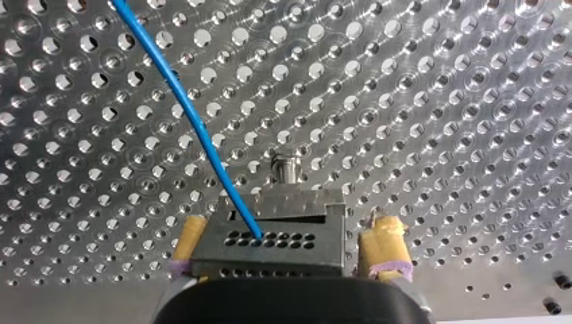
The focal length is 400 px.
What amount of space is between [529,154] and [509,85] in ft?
0.168

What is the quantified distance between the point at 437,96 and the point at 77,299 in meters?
0.296

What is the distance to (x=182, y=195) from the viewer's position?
10.44 inches

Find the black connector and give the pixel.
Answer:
(277, 246)

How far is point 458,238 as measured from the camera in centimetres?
28.9

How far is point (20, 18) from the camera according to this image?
0.206m

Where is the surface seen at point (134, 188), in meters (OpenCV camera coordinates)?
(-0.099, 0.010, 0.262)

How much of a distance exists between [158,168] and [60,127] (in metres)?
0.059

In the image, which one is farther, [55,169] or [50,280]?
[50,280]

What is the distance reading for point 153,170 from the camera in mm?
255

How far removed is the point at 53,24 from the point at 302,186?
0.163 meters

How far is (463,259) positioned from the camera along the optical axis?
0.984 ft

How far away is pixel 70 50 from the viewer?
0.215 metres

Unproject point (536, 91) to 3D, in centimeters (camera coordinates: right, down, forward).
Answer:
(14.1, -4.7, 23.2)

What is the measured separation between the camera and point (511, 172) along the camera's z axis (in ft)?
0.854

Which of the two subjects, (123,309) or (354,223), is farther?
(123,309)

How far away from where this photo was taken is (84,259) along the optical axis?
0.962 feet

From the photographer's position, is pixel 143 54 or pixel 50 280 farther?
pixel 50 280
